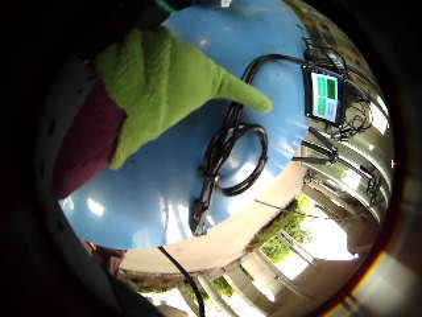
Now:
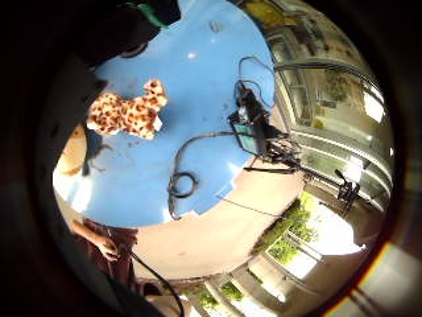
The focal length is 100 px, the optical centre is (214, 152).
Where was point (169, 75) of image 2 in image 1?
out of view
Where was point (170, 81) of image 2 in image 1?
out of view
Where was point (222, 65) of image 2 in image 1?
out of view
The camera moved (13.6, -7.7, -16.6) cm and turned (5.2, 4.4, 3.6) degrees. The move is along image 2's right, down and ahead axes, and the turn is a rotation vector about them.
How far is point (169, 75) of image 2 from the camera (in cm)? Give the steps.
Same point in image 1: out of view, so can't triangulate
Depth ≈ 18.1 cm
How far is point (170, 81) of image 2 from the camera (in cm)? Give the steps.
Same point in image 1: out of view, so can't triangulate
Depth ≈ 18.7 cm
